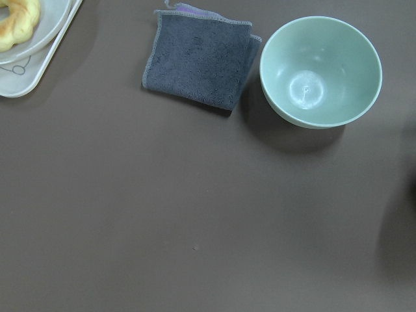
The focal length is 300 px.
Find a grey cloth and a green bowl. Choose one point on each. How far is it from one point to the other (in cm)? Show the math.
Grey cloth: pixel (198, 58), depth: about 38.8 cm
Green bowl: pixel (320, 72), depth: about 37.4 cm
Offset in the image plane: about 15.3 cm
Depth offset = 38.8 - 37.4 = 1.4 cm
Total distance = sqrt(offset in the image plane^2 + depth offset^2) = sqrt(15.3^2 + 1.4^2) = 15.4 cm
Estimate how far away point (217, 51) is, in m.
0.390
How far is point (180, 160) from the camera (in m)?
0.368
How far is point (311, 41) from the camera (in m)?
0.362
